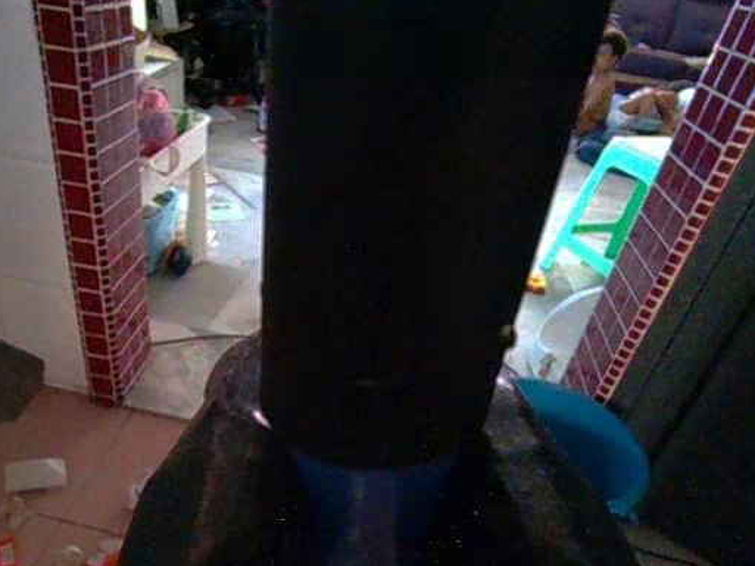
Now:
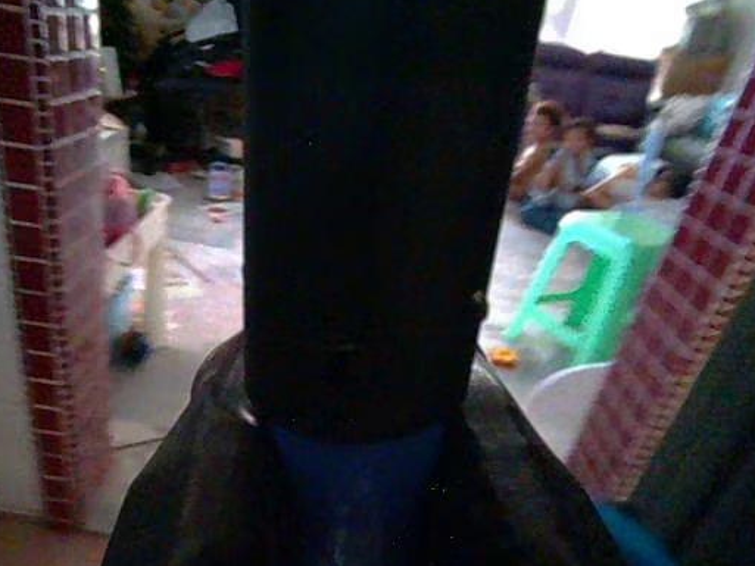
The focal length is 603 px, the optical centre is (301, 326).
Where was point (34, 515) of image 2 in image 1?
[81, 391]
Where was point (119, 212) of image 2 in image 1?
[158, 126]
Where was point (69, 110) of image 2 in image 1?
[102, 19]
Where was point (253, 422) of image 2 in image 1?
on the gripper
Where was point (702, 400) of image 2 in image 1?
[684, 300]
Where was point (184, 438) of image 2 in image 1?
on the gripper
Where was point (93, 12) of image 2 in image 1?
out of view
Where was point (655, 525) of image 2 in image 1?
[638, 424]
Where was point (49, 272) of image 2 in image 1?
[86, 167]
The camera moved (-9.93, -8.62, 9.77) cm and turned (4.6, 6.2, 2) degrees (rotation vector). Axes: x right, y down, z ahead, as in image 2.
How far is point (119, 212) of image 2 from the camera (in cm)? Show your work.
In image 1: (158, 126)
Lens distortion: small
Without the rotation = (158, 126) rotated by (-4.6, -6.2, -2) degrees = (85, 179)
Parallax in x = 85 - 119 = -34 px
Pixels from centre = 85 - 301 = -216 px
Depth = (focal length * move right - pixels from centre * move ahead) / parallax = (603 * (-9.93) - (-216) * 9.77) / (-34) = (-5987.79 - (-2110.32)) / (-34) = -3877.47 / (-34) = 114.0 cm
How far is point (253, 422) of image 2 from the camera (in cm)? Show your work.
In image 1: it moves with the camera, so can't triangulate
Depth by eye ~ 6.6 cm
